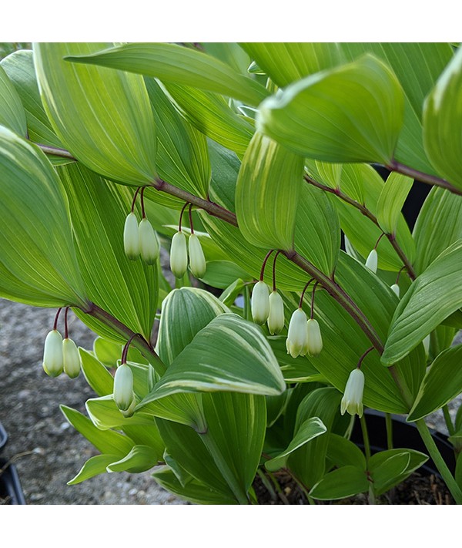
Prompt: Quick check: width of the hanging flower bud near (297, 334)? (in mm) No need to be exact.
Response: 9

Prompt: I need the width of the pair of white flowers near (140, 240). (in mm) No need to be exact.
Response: 15

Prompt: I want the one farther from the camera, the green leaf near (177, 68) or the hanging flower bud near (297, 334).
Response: hanging flower bud

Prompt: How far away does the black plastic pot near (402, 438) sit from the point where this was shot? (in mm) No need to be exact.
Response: 591

